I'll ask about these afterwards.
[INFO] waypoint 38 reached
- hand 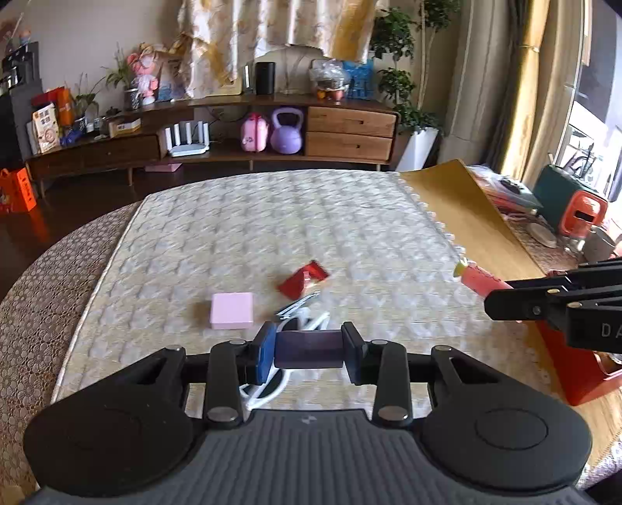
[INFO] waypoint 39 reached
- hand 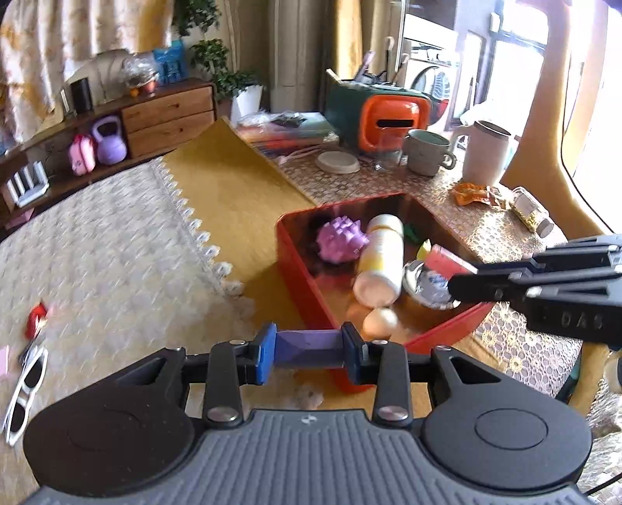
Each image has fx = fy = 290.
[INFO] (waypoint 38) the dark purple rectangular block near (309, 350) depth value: 5.2 inches
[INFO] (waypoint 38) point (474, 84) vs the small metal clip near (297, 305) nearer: the small metal clip near (297, 305)
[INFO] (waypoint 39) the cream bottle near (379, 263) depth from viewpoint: 10.9 inches
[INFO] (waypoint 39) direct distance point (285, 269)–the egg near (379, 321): 4.4 inches
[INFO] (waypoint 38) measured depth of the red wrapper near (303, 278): 12.9 inches
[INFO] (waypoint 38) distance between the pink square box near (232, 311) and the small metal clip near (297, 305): 2.7 inches
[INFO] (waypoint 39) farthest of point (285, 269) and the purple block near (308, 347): point (285, 269)
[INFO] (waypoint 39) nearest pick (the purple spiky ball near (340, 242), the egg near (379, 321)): the egg
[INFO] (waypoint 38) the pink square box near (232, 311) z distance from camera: 11.6 inches
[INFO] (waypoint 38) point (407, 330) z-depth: 11.8 inches
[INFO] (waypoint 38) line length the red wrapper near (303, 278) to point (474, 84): 68.8 inches
